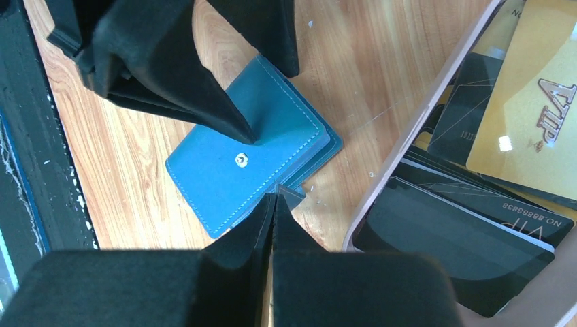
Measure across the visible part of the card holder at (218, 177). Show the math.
Real span ≈ 10.5 cm
Opposite edges: (198, 219), (303, 98)
Span in the image = √((303 - 198)² + (219 - 98)²) = 160 px
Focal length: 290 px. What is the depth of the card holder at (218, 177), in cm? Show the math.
Depth = focal length × real span / span in the image = 290 × 10.5 / 160 = 19.0 cm
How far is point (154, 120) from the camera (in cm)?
23.2
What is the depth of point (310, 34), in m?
0.187
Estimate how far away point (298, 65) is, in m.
0.179
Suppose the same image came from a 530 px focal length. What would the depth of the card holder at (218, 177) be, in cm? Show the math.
Depth = focal length × real span / span in the image = 530 × 10.5 / 160 = 34.8 cm
